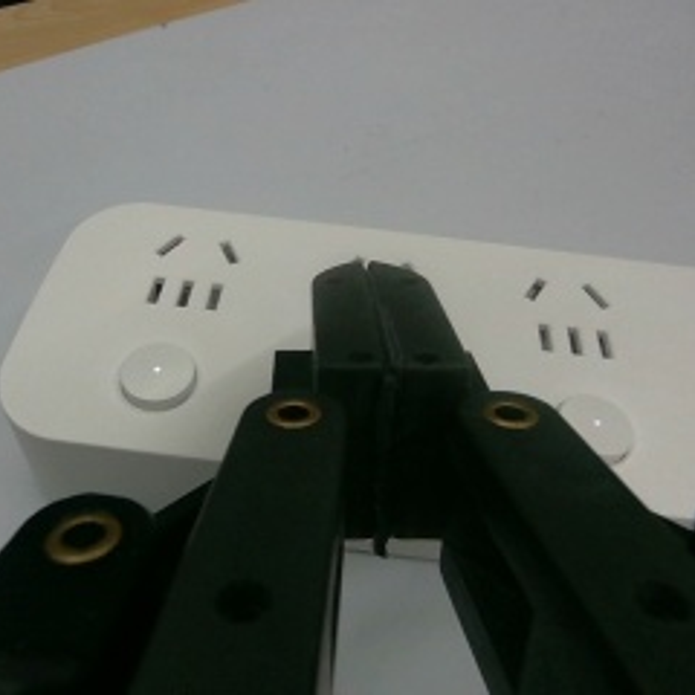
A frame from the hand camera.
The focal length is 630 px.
[INFO] Euclidean distance the strip at (629,348) to the round button at (157,375): 100 millimetres.
[INFO] distance from camera to the strip: 136 millimetres.
[INFO] the round button real width: 14 millimetres.
